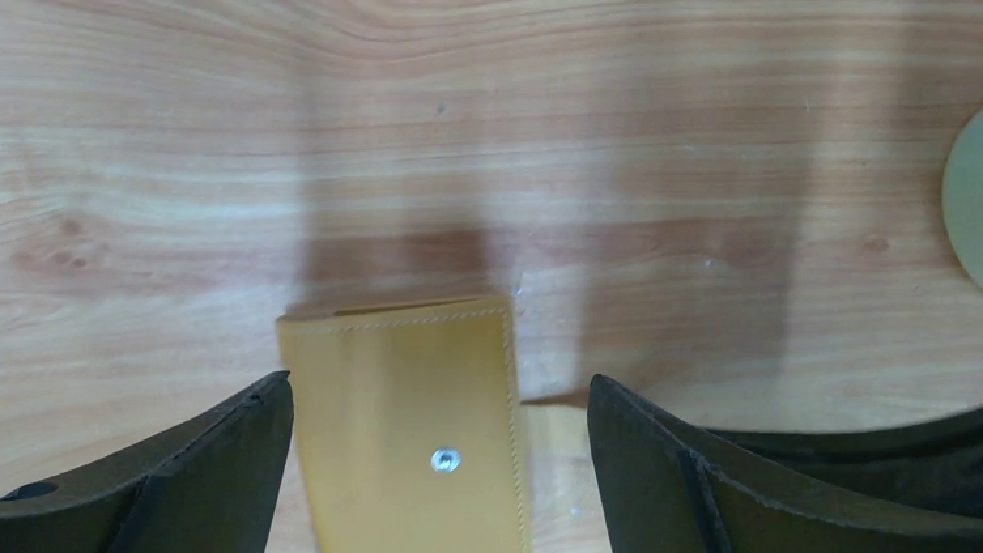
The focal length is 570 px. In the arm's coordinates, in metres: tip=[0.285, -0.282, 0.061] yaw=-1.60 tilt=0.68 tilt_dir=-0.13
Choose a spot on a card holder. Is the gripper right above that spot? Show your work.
Card holder: pixel (408, 430)
Spot straight below the gripper: (430, 352)
Error right in the picture ≈ -0.007 m
Error up in the picture ≈ -0.027 m
Picture right, in the arm's axes = (cos(yaw), sin(yaw)) = (cos(-1.60), sin(-1.60)) = (-0.029, -1.000)
Picture up, in the arm's axes = (-sin(yaw), cos(yaw)) = (1.000, -0.029)
Move = error right × picture right + error up × picture up = -0.007 × (-0.029, -1.000) + (-0.027) × (1.000, -0.029) = (-0.027, 0.008) m
Goal = tip + move = (0.285, -0.282) + (-0.027, 0.008) = (0.258, -0.274) m
Distance to move = √((-0.027)² + 0.008²) = 0.028 m
Lined up (within 0.02 m)? 0.028 ≥ 0.02, so no
